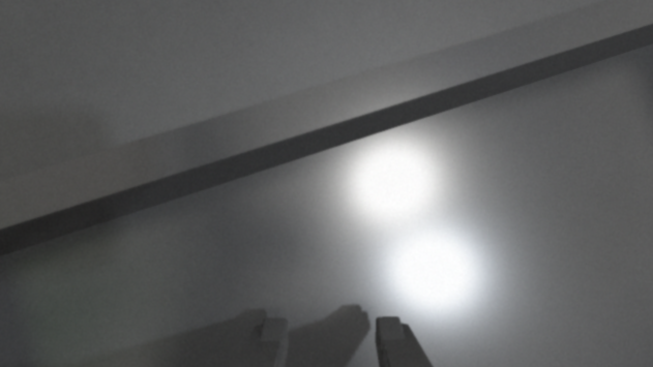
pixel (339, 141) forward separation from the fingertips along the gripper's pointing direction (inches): 0.8
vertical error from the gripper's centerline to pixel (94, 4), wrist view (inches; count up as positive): 2.8
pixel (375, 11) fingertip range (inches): 3.4
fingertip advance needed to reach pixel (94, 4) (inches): 1.4
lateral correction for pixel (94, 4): left
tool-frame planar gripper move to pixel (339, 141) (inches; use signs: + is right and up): [0.1, 1.5]
